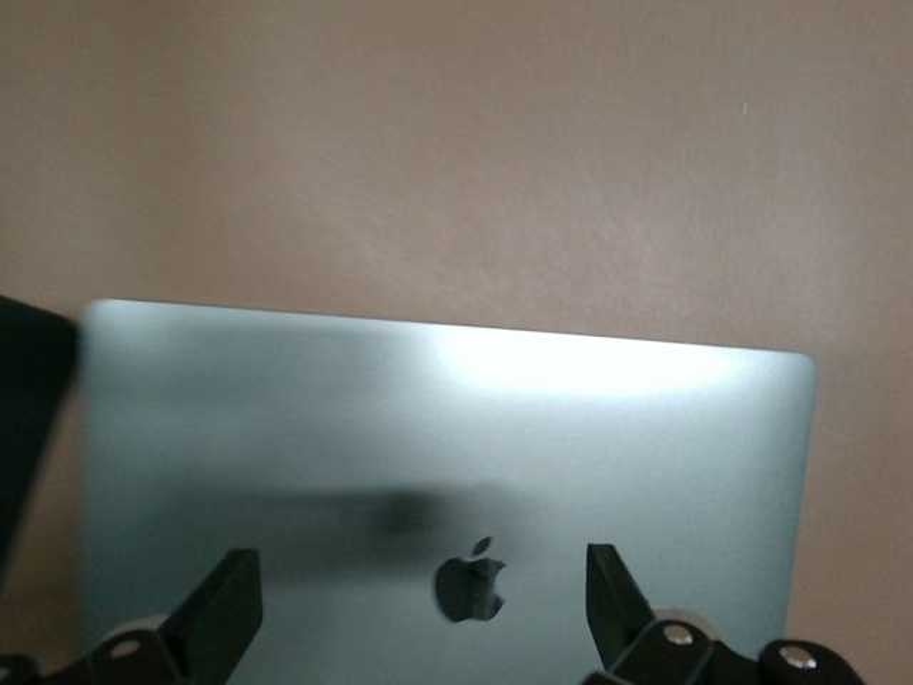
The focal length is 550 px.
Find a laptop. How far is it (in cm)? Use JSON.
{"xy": [381, 455], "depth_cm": 22.6}
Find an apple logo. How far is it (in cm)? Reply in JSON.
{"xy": [464, 581], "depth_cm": 23.5}
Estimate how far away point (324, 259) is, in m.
0.224
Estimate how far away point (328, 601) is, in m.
0.228
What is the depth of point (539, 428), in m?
0.235
